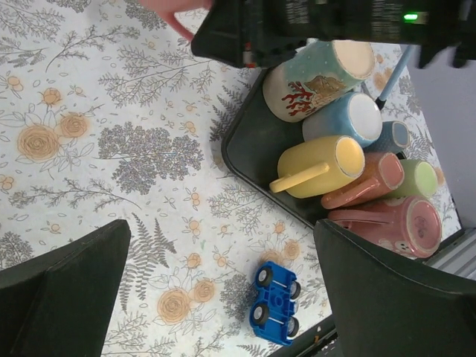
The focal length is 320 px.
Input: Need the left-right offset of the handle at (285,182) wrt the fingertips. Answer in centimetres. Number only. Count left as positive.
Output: -8
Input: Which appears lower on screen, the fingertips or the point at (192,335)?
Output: the point at (192,335)
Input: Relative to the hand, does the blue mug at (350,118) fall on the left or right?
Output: right
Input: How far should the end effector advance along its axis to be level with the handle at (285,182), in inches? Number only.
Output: 8
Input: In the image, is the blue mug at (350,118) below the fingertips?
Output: no
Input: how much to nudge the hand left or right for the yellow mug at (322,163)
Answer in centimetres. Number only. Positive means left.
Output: -12
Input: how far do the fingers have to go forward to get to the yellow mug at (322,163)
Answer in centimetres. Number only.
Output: 20
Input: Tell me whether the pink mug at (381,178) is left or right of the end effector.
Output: right
